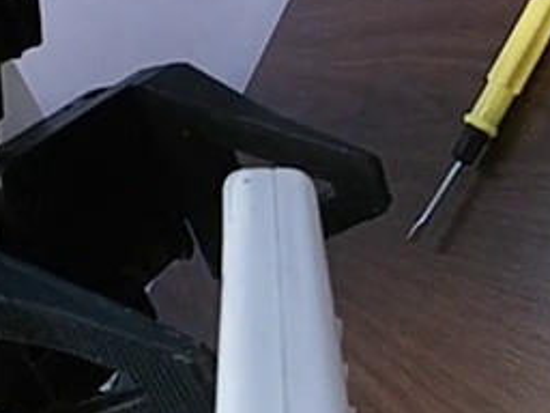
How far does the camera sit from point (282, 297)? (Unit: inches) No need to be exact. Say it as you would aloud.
Four inches.
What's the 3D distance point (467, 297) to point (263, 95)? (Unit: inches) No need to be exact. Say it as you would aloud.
Fifteen inches.
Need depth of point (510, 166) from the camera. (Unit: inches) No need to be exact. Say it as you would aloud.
Fourteen inches.
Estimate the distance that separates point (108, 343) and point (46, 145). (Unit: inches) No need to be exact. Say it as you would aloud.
Three inches.
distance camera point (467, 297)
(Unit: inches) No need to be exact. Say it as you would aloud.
Thirteen inches.
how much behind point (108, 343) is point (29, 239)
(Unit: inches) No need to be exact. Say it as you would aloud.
Two inches.
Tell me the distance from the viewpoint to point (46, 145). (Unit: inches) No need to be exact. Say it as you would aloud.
Seven inches.
